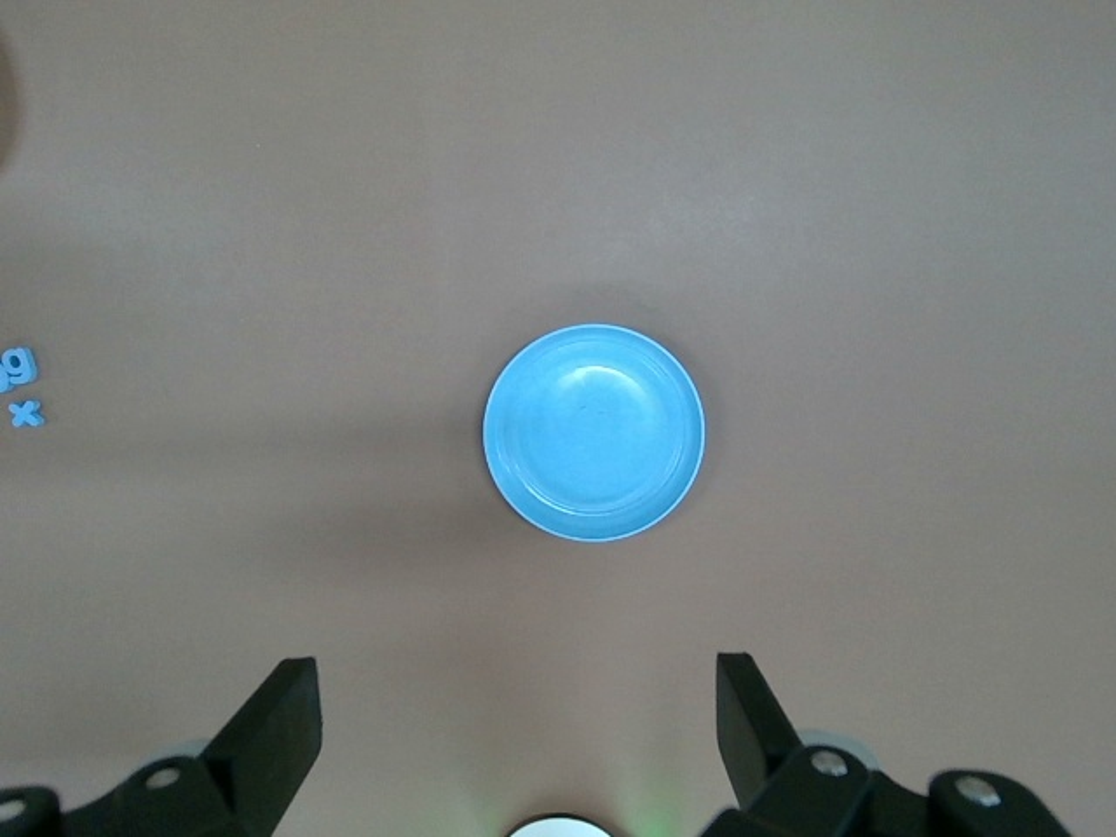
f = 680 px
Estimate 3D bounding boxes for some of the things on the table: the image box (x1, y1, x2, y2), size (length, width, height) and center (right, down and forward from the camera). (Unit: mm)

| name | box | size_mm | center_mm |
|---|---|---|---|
| blue plate | [483, 324, 704, 542] | [192, 191, 20] | [32, 14, 614] |

